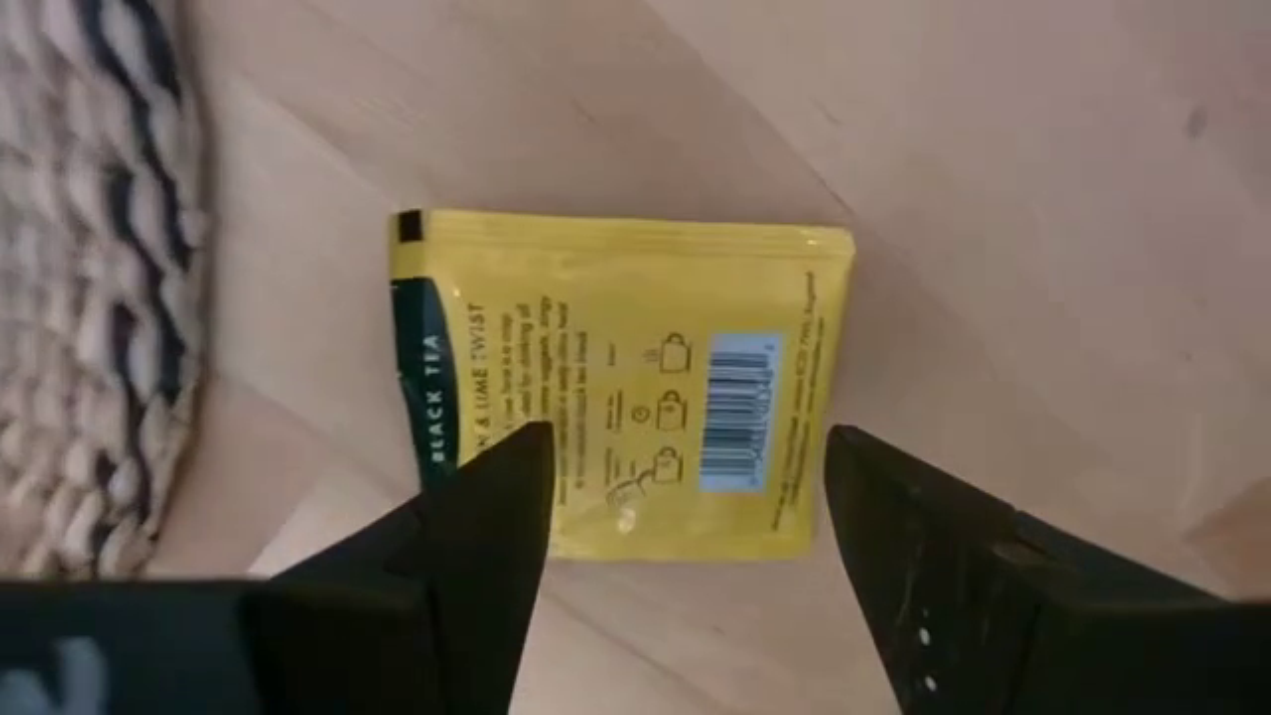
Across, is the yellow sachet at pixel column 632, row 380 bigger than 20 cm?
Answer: No
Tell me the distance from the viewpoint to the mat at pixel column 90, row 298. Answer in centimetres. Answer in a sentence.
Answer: The depth of the mat at pixel column 90, row 298 is 10.8 cm.
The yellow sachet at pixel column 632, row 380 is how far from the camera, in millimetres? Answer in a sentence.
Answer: The yellow sachet at pixel column 632, row 380 has a depth from the camera of 113 mm.
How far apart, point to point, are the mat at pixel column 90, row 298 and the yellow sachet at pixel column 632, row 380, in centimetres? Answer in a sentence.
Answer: The real-world distance between the mat at pixel column 90, row 298 and the yellow sachet at pixel column 632, row 380 is approximately 9.2 cm.
